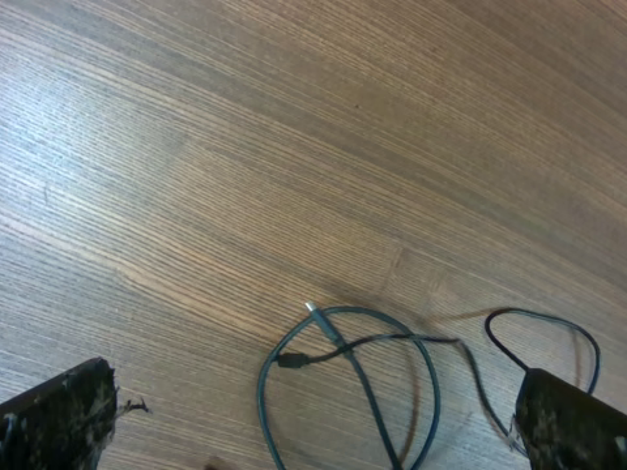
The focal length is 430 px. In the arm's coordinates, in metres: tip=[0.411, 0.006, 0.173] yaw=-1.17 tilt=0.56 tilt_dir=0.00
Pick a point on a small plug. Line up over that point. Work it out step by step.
Small plug: pixel (290, 359)
Going straight down, the gripper lands at: (251, 302)
Offset right in the image ≈ 0.026 m
Offset up in the image ≈ -0.038 m
Image right, in the arm's axes = (cos(yaw), sin(yaw)) = (cos(-1.17), sin(-1.17)) = (0.390, -0.921)
Image up, in the arm's axes = (-sin(yaw), cos(yaw)) = (0.921, 0.390)
Move = offset right × image right + offset up × image up = 0.026 × (0.390, -0.921) + (-0.038) × (0.921, 0.390) = (-0.025, -0.039) m
Goal = tip + move = (0.411, 0.006) + (-0.025, -0.039) = (0.386, -0.033) m
Length of the move = √((-0.025)² + (-0.039)²) = 0.046 m
Lined up before moving (within 0.02 m)? 0.046 ≥ 0.02, so no
